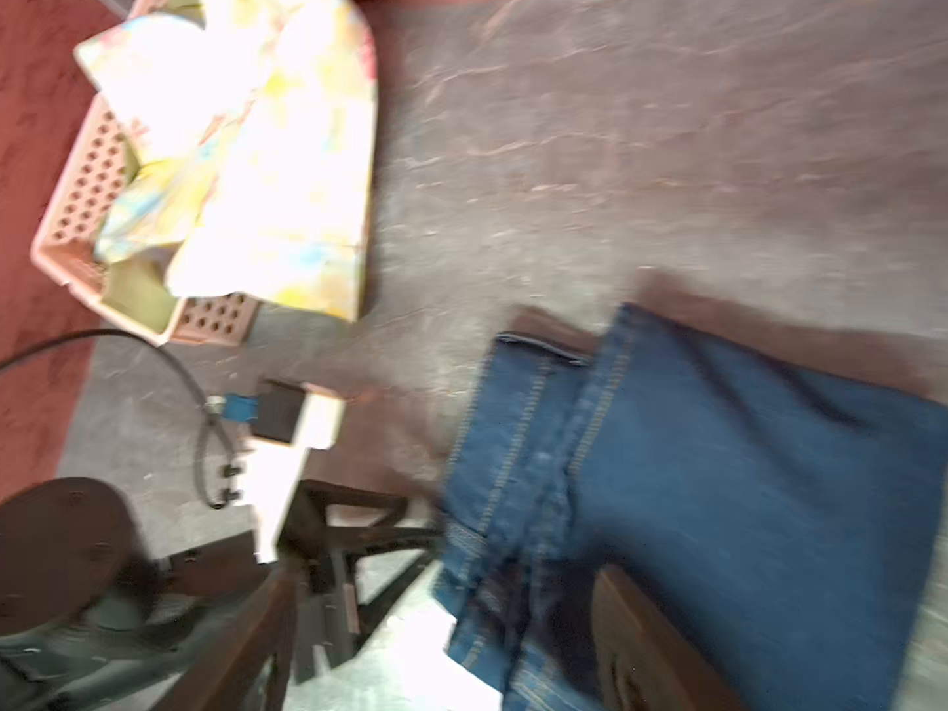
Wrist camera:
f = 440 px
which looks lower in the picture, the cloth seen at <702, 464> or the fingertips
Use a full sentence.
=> The fingertips are lower in the picture.
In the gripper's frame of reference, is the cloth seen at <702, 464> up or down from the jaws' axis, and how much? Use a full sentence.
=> The TCP, moving up or down in the tool frame to center on the cloth seen at <702, 464>, needs to go 2.6 inches down.
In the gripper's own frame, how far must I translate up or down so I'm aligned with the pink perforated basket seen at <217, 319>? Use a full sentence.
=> In the tool frame, the vertical correction needed to align with the pink perforated basket seen at <217, 319> is 3.0 inches down.
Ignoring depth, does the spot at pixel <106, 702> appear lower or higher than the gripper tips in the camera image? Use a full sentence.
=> In the camera image, the spot at pixel <106, 702> appears lower than the gripper tips.
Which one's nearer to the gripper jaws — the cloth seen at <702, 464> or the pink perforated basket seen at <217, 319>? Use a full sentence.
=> Between the cloth seen at <702, 464> and the pink perforated basket seen at <217, 319>, the end effector is closest to the cloth.
